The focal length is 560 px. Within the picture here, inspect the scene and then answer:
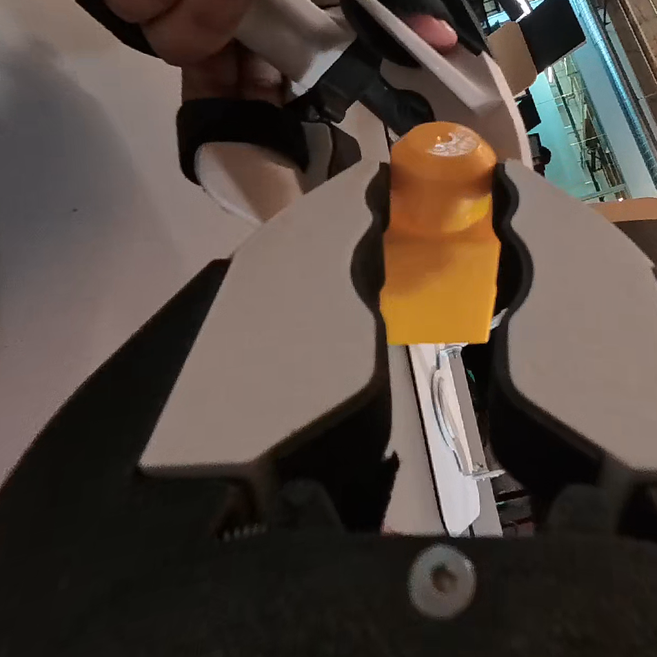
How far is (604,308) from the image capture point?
8.1 cm

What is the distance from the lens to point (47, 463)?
7.7cm

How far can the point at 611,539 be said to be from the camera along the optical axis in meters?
0.057

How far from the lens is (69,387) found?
213mm

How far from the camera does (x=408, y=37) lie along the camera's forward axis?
0.143 m

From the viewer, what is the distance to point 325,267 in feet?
0.313

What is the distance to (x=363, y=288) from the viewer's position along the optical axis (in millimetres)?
102

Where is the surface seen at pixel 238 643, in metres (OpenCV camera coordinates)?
(-0.006, 0.025, 0.056)

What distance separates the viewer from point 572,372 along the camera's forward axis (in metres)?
0.074

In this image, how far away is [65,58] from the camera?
23.3cm
